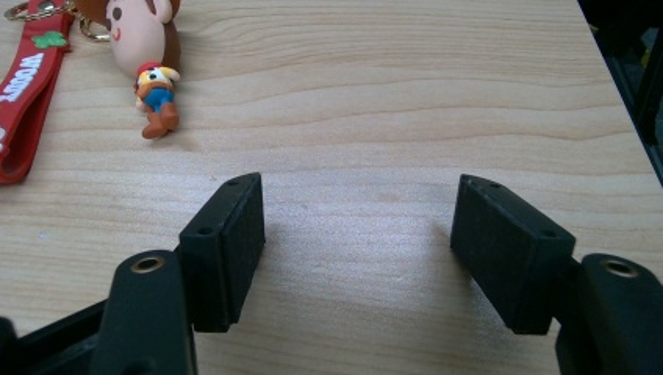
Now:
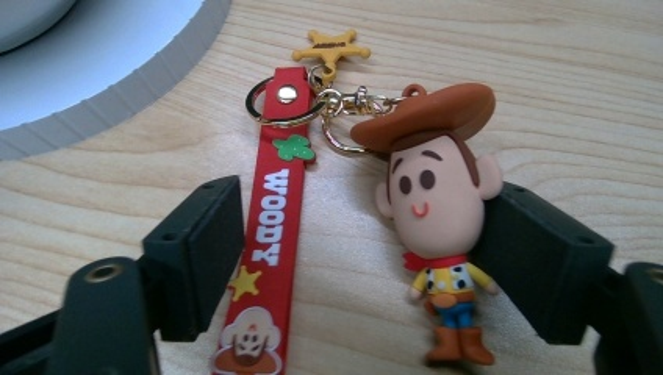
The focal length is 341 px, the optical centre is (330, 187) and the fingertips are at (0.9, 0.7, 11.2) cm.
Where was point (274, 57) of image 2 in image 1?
out of view
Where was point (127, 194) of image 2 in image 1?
out of view
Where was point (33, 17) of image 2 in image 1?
out of view
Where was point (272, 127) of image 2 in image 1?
[29, 27]
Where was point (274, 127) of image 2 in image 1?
[29, 26]
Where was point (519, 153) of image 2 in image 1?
[228, 22]
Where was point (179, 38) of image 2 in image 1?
out of view
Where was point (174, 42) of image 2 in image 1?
out of view
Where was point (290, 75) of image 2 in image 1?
out of view
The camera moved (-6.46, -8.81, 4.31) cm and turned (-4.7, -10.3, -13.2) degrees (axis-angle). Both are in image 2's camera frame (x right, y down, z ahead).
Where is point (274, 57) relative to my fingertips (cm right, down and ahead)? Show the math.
Match in image 1: out of view, so can't triangulate
Depth by eye ~ 14.2 cm
Right of the camera = (x - centre x) * depth / focal length = (274 - 330) * 14.2 / 341 = -2.3 cm
Down from the camera = (y - centre y) * depth / focal length = (57 - 187) * 14.2 / 341 = -5.4 cm
From the fingertips = (right, down, depth) - fingertips = (-2.3, -5.4, 14.2) - (0.9, 0.7, 11.2) = (-3.2, -6.1, 3.0) cm
Would the fingertips close on that exact spot? no
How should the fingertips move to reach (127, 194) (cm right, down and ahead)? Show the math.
Match in image 1: out of view, so can't triangulate
Depth by eye ~ 11.8 cm
Right of the camera = (x - centre x) * depth / focal length = (127 - 330) * 11.8 / 341 = -7.0 cm
Down from the camera = (y - centre y) * depth / focal length = (194 - 187) * 11.8 / 341 = 0.2 cm
From the fingertips = (right, down, depth) - fingertips = (-7.0, 0.2, 11.8) - (0.9, 0.7, 11.2) = (-7.9, -0.5, 0.6) cm
Would the fingertips close on that exact spot? no
